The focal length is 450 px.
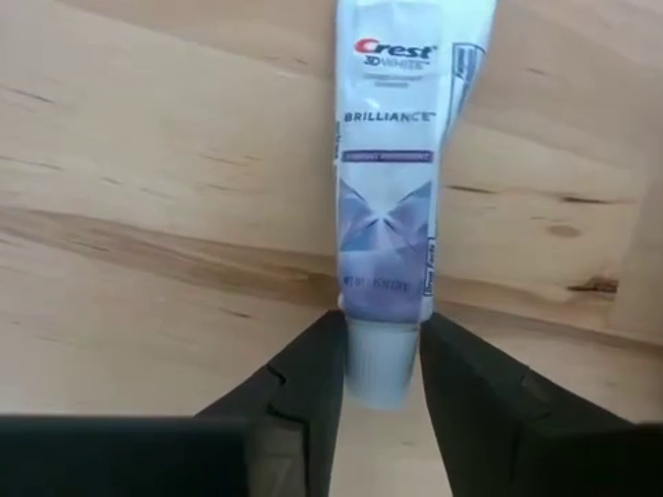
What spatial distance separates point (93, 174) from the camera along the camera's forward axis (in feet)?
0.353

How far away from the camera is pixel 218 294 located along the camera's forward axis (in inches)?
4.55

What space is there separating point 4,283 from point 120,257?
0.087 ft

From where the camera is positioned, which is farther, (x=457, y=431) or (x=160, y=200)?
(x=160, y=200)

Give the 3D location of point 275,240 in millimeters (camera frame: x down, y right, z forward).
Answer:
(-2, -14, 115)

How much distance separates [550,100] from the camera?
0.119 metres

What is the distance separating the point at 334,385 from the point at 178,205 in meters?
0.060

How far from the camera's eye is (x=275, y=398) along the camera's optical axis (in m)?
0.063

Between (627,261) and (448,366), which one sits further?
(627,261)

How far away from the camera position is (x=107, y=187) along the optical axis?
108mm

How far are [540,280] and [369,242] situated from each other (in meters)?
0.057

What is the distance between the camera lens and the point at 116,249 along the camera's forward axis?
0.110 m

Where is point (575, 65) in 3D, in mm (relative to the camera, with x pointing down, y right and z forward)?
(-50, 66, 118)

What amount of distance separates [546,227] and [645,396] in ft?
0.207

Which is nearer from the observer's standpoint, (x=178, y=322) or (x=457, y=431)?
(x=457, y=431)

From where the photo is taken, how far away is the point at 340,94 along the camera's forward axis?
99mm

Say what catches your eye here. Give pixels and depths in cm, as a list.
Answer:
- small white toothpaste tube [387, 164]: 9.9 cm

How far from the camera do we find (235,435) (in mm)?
34
